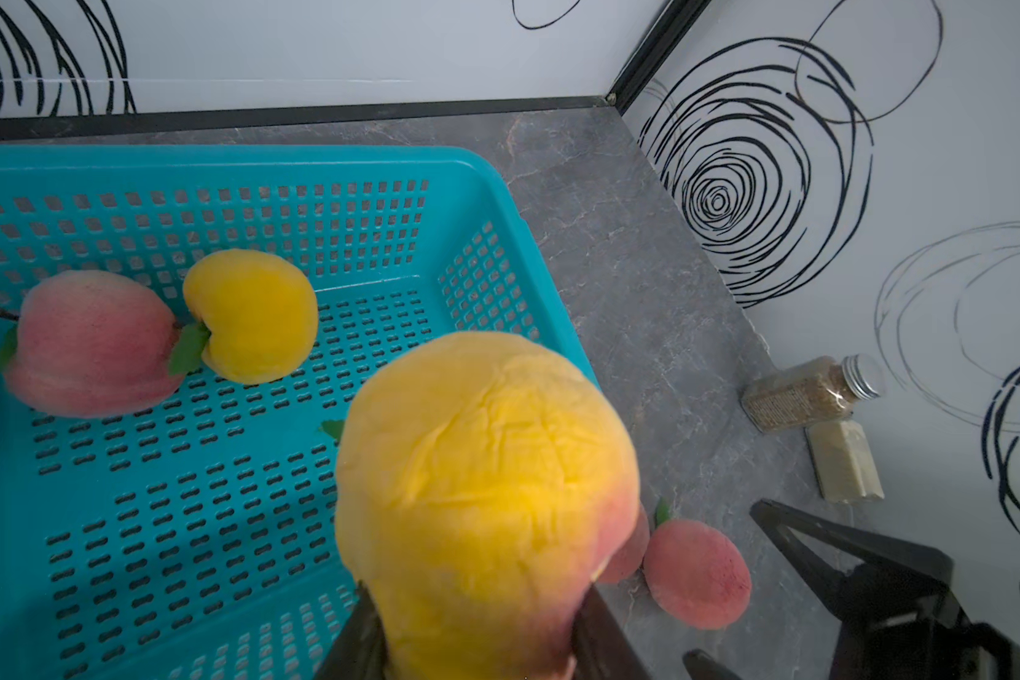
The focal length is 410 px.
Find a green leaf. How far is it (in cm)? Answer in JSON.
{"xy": [195, 334], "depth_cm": 23.2}
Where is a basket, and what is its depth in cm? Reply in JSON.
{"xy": [117, 567], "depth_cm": 22.7}
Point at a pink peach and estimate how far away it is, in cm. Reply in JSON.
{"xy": [96, 334], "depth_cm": 20.4}
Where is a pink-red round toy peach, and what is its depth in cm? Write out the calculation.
Pixel: (695, 567)
Endpoints: (673, 615), (721, 533)
Apparent size = sqrt((721 - 673)**2 + (615 - 533)**2) = 95 px
Physical size ~ 7.0 cm
Distance from the camera = focal length * physical size / apparent size = 410 * 7.0 / 95 = 30.2 cm
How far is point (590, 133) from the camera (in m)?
0.561
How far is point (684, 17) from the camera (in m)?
0.540
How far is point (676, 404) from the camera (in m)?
0.442
